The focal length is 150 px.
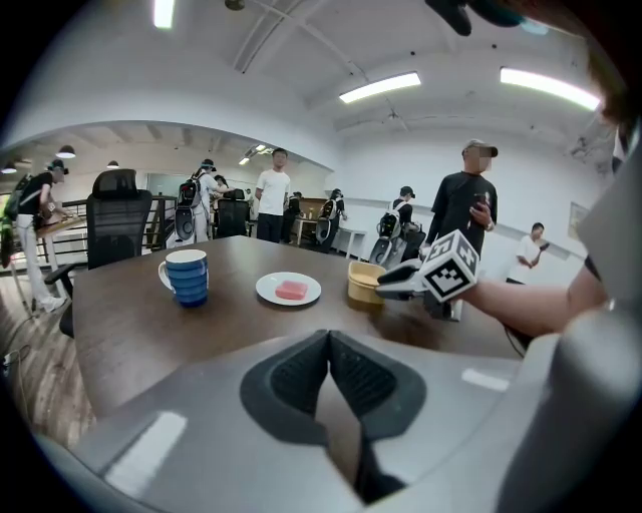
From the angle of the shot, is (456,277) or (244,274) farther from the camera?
(244,274)

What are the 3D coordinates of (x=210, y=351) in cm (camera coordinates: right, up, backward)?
(-15.4, -13.0, -15.7)

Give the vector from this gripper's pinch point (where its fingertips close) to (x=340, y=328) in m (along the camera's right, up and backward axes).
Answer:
(0.023, -0.080, -0.151)

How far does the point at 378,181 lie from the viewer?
2987 millimetres

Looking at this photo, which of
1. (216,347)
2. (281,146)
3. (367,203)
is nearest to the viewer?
(216,347)

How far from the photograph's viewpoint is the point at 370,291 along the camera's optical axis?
35.5 cm

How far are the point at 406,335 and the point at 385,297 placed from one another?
89 millimetres

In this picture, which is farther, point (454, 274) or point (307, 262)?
point (307, 262)

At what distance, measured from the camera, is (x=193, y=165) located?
3708 millimetres

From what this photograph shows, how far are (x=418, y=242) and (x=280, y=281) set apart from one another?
106.41 inches

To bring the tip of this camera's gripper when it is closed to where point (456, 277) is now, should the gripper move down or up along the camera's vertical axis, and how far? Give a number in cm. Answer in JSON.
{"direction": "up", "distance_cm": 2.3}

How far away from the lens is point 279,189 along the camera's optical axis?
172.0cm

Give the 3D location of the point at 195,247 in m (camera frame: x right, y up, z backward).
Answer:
(-0.519, 0.032, -0.505)

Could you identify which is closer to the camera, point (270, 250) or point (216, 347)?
point (216, 347)

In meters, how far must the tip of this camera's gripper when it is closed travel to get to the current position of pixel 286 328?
0.162

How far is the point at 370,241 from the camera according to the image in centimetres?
326.3

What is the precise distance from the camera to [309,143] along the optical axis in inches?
113.70

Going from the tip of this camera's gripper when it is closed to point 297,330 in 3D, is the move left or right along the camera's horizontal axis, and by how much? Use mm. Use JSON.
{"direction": "left", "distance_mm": 52}

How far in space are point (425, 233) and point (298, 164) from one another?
426.3 cm

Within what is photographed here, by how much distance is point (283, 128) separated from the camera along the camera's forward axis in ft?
7.917

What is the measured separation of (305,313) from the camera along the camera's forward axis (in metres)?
0.288

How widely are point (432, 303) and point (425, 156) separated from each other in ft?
11.006

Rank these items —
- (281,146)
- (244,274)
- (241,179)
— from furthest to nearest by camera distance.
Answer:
1. (241,179)
2. (281,146)
3. (244,274)

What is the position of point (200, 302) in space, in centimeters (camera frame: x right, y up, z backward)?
(-23.2, -8.7, -23.2)

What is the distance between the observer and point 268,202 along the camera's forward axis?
5.659ft

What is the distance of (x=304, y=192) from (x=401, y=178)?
111.90 inches

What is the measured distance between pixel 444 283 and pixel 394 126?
3828 millimetres
